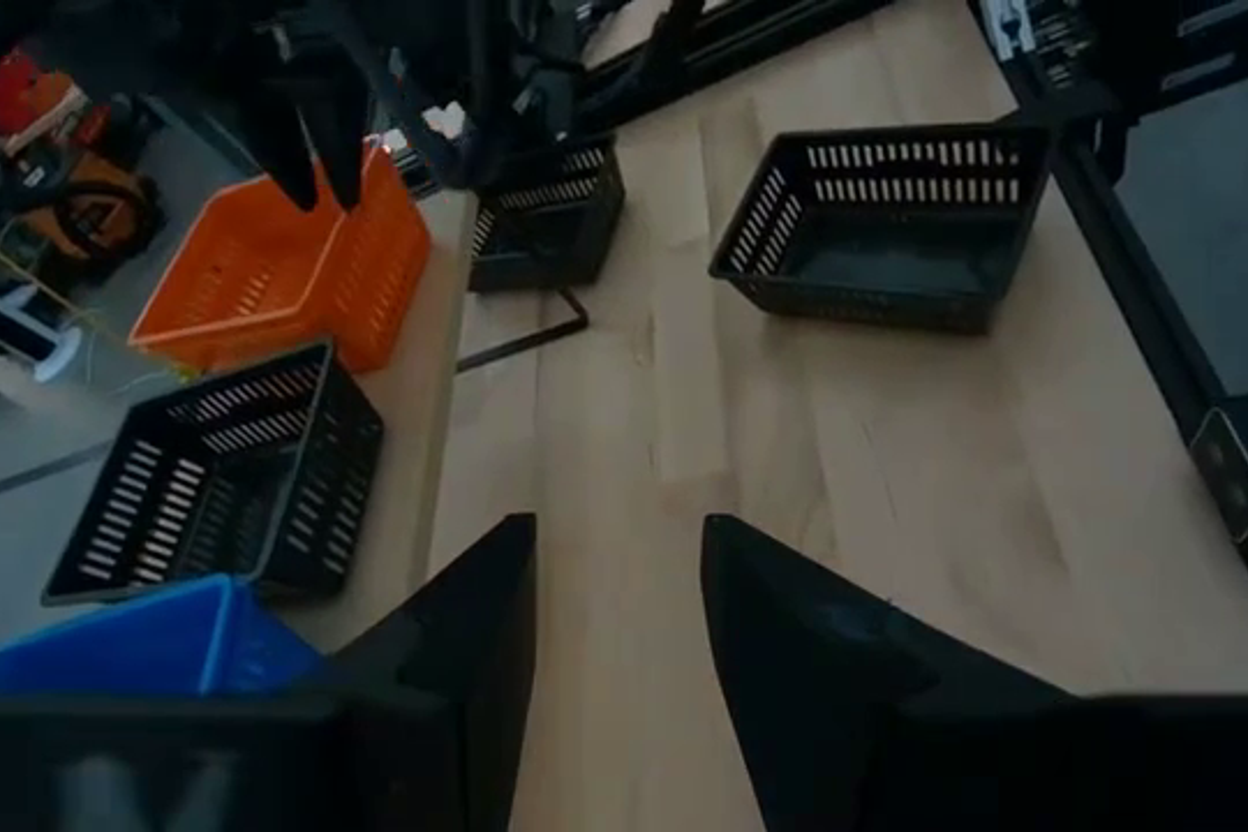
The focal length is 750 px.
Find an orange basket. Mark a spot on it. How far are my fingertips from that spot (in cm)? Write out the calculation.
Where the fingertips would meet: at (629, 554), depth ≈ 11.0 cm
Orange basket: at (285, 276), depth ≈ 46.3 cm
Ahead = object depth − fingertip depth = 46.3 − 11.0 = 35.3 cm
Right of the fingertips ≈ -18.0 cm
Down from the fingertips ≈ -11.0 cm
Total distance = √(ahead² + right² + down²) = √(35.3² + (-18.0)² + (-11.0)²) = 41.1 cm
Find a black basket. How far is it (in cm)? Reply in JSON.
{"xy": [239, 470], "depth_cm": 41.3}
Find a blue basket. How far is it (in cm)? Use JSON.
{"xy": [188, 643], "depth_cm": 29.7}
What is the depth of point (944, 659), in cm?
6.5
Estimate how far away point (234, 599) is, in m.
0.262
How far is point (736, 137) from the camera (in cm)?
57.2
